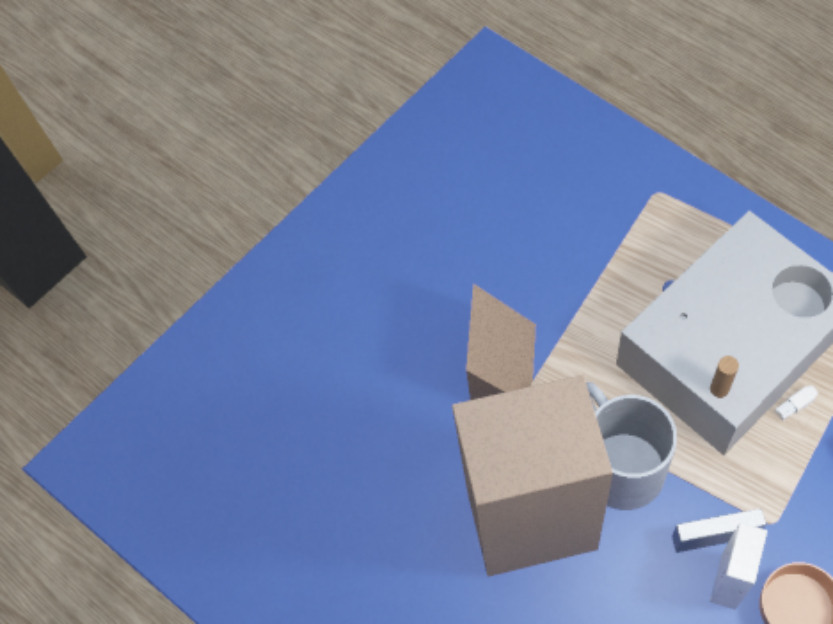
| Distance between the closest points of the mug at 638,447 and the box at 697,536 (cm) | 3.6 cm |
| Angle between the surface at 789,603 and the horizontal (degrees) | 0° |
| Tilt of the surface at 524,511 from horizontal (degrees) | 90° |
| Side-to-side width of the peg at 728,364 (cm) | 1.7 cm |
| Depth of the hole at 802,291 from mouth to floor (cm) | 3.0 cm |
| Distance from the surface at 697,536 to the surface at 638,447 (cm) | 10.7 cm |
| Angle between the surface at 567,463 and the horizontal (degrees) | 0° |
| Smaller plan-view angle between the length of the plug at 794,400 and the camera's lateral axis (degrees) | 33° |
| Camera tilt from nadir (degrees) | 30° |
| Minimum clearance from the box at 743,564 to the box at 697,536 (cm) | 0.8 cm |
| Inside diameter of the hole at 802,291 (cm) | 5.4 cm |
